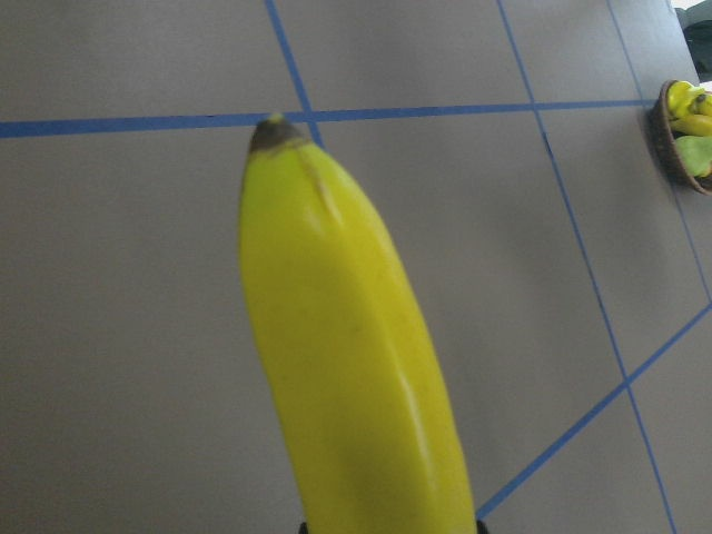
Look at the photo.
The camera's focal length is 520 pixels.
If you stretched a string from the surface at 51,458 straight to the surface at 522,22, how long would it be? 67.9 cm.
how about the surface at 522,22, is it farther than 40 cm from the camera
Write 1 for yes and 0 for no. 1
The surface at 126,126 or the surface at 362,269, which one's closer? The surface at 362,269.
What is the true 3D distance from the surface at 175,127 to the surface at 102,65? 5.9 cm.
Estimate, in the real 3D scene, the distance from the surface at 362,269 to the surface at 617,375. 62.4 cm.
